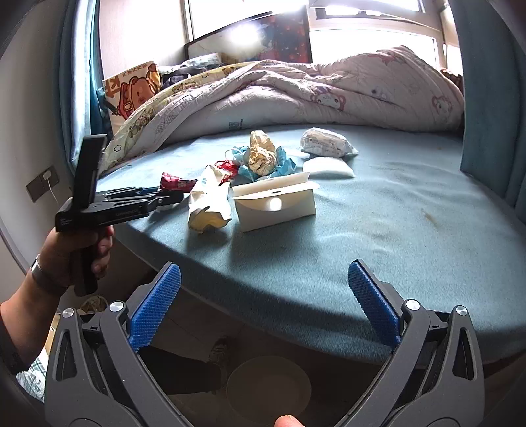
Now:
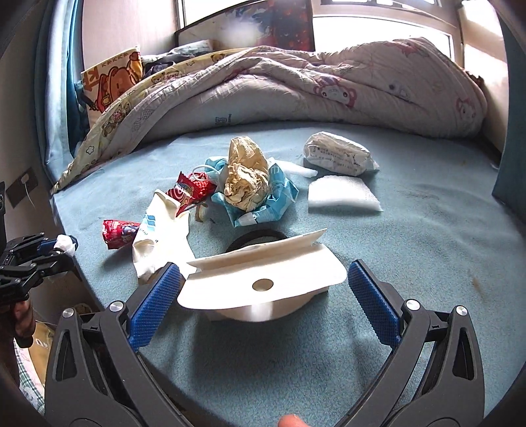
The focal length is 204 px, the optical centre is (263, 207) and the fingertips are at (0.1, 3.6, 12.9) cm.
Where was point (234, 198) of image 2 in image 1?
[255, 165]
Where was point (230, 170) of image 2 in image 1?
[251, 150]
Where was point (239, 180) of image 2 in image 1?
[258, 154]
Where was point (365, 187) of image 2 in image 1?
[344, 163]
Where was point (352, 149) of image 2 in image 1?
[335, 139]
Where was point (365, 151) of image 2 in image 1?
[343, 139]
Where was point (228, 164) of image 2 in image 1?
[249, 147]
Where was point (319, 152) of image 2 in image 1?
[311, 142]
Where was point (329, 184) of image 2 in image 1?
[317, 161]
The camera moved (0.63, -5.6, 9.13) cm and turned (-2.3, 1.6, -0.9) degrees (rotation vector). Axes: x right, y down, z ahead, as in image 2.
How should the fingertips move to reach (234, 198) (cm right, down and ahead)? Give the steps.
In image 1: (255, 165)
Lens distortion: small
With the camera's turn undone = (255, 165) rotated by (2.3, -1.6, 0.9) degrees = (250, 156)
Disparity in y = 156 - 198 = -42 px
Pixels from centre = 156 - 207 = -51 px
Depth = (focal length × move down - pixels from centre × move ahead) / disparity = (204 × (-5.6) - (-51) × 9.13) / (-42) = (-1142.4 - (-465.63)) / (-42) = -676.77 / (-42) = 16.1 cm
Right of the camera = (x - centre x) × depth / focal length = (234 - 263) × 16.1 / 204 = -2.3 cm
Down from the camera = (y - centre y) × depth / focal length = (198 - 207) × 16.1 / 204 = -0.7 cm
From the fingertips = (right, down, depth) - fingertips = (-2.3, -0.7, 16.1) - (0.1, 3.6, 12.9) = (-2.4, -4.3, 3.2) cm
Between the fingers? no
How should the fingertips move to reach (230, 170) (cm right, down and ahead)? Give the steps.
In image 1: (251, 150)
Lens distortion: too large to triangulate
Depth by eye ≈ 17.4 cm
Right of the camera = (x - centre x) × depth / focal length = (230 - 263) × 17.4 / 204 = -2.8 cm
Down from the camera = (y - centre y) × depth / focal length = (170 - 207) × 17.4 / 204 = -3.2 cm
From the fingertips = (right, down, depth) - fingertips = (-2.8, -3.2, 17.4) - (0.1, 3.6, 12.9) = (-2.9, -6.8, 4.5) cm
Between the fingers? no
